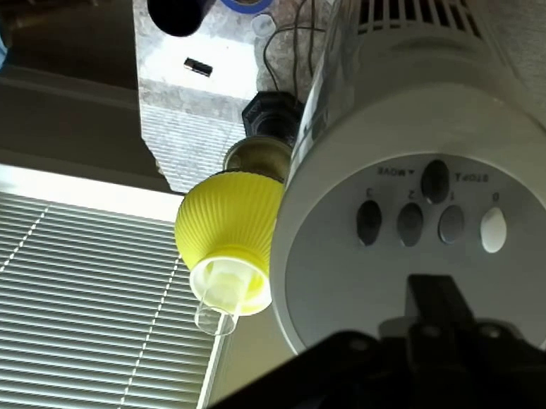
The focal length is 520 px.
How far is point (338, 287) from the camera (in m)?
0.240
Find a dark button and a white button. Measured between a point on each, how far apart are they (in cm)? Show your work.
Dark button: at (410, 223), depth ≈ 22.2 cm
White button: at (494, 221), depth ≈ 21.9 cm
Difference across the image ≈ 3.5 cm
Depth difference = 22.2 − 21.9 = 0.3 cm
Total distance = √(difference across the image² + depth difference²) = √(3.5² + 0.3²) = 3.5 cm
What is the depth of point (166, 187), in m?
1.182
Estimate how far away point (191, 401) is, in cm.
90.6
